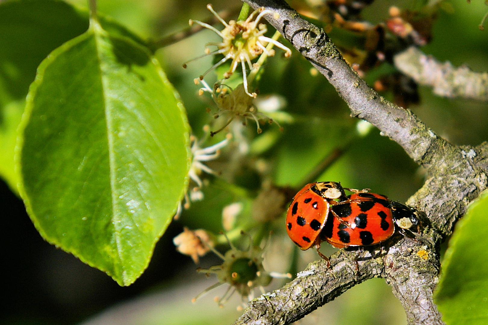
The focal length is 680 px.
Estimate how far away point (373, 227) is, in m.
0.051
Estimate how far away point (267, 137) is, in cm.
8.1
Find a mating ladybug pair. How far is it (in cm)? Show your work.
Location: (345, 216)
Edge pixels: (286, 216), (418, 218)
Apparent size = sqrt((418 - 286)^2 + (218 - 216)^2) = 132 px
Real size ≈ 1.1 cm
Depth = focal length * real size / apparent size = 680 * 1.1 / 132 = 5.7 cm
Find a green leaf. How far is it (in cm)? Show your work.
Location: (104, 152)
Edge pixels: (96, 23), (119, 283)
Apparent size = sqrt((119 - 96)^2 + (283 - 23)^2) = 261 px
Real size ≈ 2.0 cm
Depth = focal length * real size / apparent size = 680 * 2.0 / 261 = 5.2 cm
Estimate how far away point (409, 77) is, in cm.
6.8
